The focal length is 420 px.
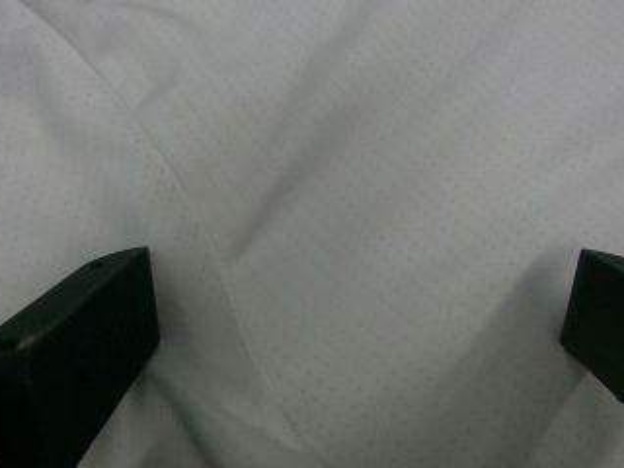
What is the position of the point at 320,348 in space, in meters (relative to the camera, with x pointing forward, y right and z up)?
(0.123, 0.003, -0.033)

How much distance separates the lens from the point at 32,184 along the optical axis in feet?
0.450

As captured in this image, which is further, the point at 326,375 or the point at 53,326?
the point at 326,375

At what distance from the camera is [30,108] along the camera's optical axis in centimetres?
14.2

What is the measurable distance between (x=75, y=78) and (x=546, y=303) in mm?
168

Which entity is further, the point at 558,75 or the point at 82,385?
the point at 558,75

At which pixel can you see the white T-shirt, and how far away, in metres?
[367,195], 0.133 metres

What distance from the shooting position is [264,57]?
14.0 centimetres

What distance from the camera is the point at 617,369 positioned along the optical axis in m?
0.081

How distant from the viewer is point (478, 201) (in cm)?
13.2

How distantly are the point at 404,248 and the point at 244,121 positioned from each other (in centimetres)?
6.5

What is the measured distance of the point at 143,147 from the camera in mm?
135

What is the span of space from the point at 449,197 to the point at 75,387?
0.110 metres

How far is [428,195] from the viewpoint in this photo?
13.2 centimetres

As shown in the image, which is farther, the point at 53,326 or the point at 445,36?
the point at 445,36

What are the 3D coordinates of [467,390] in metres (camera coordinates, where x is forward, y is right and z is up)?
(0.120, 0.045, -0.045)

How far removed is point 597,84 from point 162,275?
152 millimetres

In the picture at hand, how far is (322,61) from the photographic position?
13.8 centimetres
